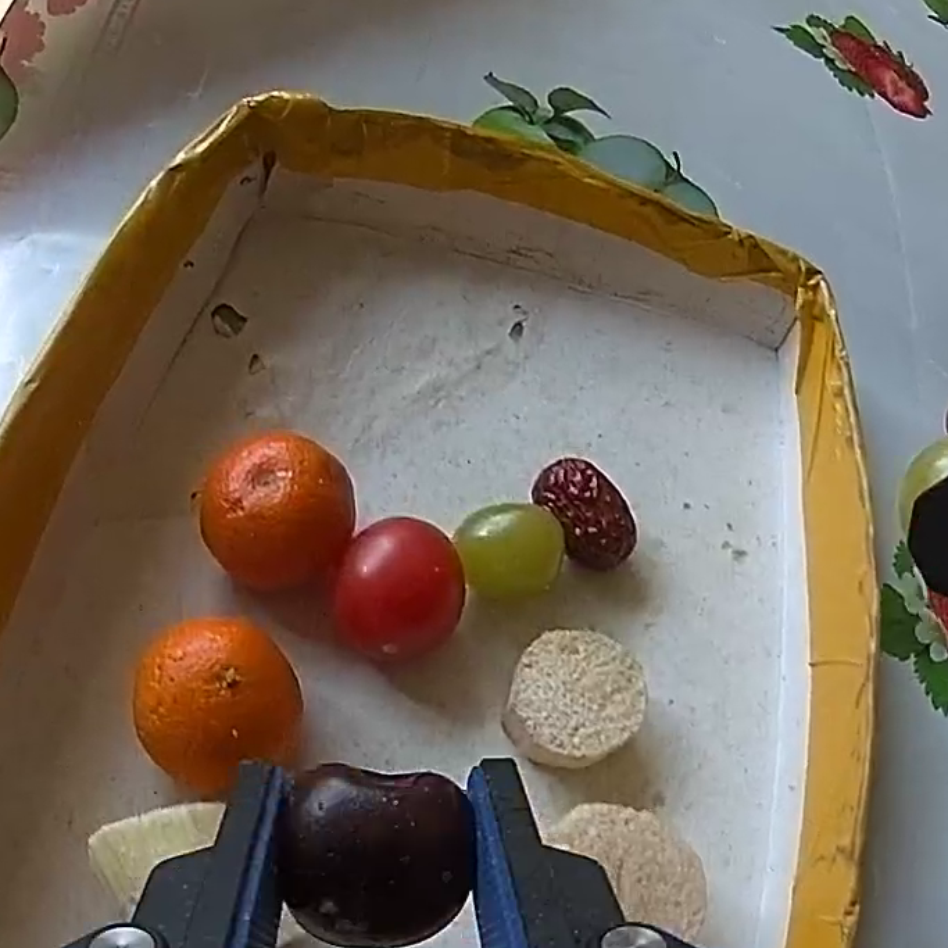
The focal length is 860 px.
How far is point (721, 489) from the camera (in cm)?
22.9
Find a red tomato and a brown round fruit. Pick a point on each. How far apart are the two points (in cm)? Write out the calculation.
Red tomato: at (397, 591), depth ≈ 18.3 cm
Brown round fruit: at (573, 492), depth ≈ 20.6 cm
Difference across the image ≈ 5.0 cm
Depth difference = 20.6 - 18.3 = 2.3 cm
Total distance = √(difference across the image² + depth difference²) = √(5.0² + 2.3²) = 5.5 cm
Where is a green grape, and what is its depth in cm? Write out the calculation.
Position in the image: (512, 542)
Edges: (504, 505), (515, 595)
Size in the image = √((515 - 504)² + (595 - 505)²) = 91 px
Real size ≈ 2.1 cm
Depth = focal length × real size / size in the image = 860 × 2.1 / 91 = 19.8 cm
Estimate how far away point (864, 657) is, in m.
0.167
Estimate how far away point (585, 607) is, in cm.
21.1
